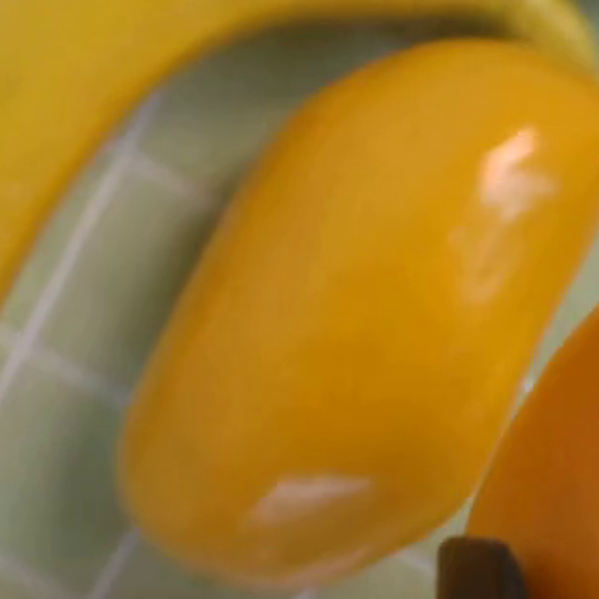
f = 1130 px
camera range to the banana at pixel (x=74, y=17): 21 centimetres
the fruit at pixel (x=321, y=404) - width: 7 centimetres
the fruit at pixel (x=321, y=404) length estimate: 12 centimetres
